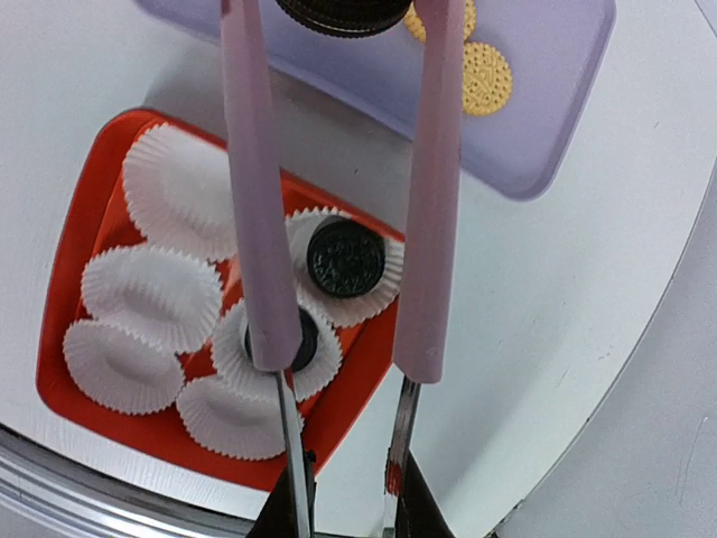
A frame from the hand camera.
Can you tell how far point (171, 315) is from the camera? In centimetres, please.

About 22.5 centimetres.

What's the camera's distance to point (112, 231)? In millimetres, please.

About 202 millimetres.

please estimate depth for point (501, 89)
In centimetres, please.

About 21.4 centimetres.

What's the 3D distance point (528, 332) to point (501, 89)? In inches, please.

About 7.6 inches.

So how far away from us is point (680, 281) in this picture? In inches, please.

About 12.8 inches.

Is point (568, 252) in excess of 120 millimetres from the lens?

Yep.

